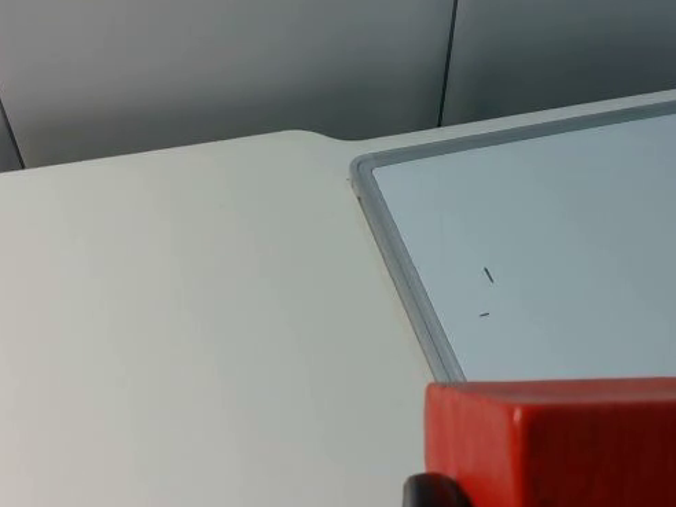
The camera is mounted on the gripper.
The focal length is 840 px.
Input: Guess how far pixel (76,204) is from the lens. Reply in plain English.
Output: Pixel (76,204) sits about 69.3 cm away.
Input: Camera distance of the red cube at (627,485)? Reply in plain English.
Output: Somewhere near 10.4 cm.
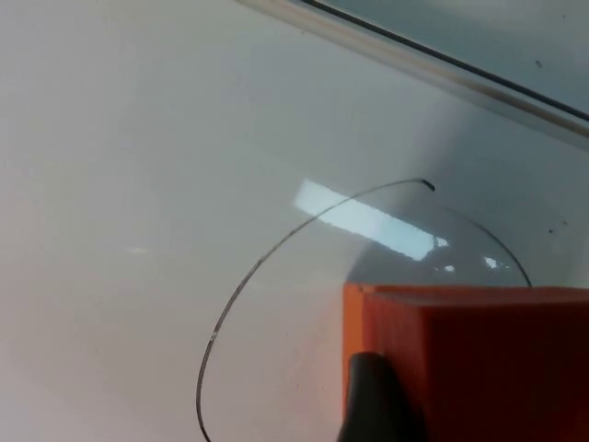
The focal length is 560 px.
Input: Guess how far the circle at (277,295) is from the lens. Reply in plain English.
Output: The circle at (277,295) sits about 20.0 cm away.
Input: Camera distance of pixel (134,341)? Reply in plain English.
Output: Somewhere near 19.8 cm.
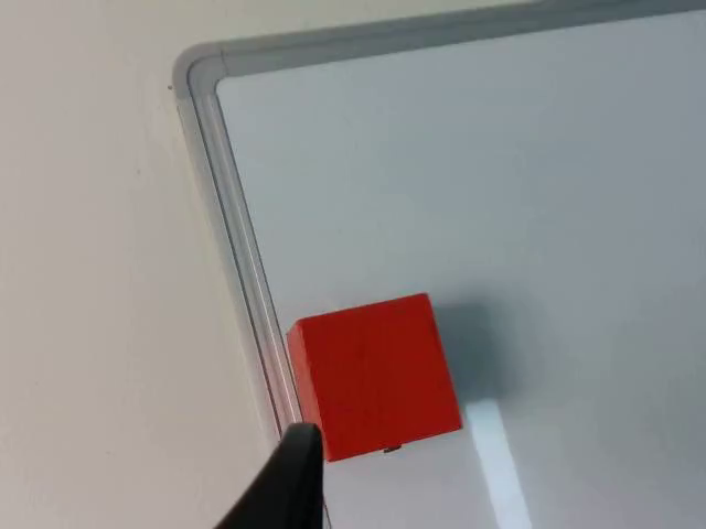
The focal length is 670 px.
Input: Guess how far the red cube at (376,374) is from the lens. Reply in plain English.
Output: The red cube at (376,374) sits about 24.8 cm away.
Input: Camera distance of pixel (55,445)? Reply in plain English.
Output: Somewhere near 27.3 cm.
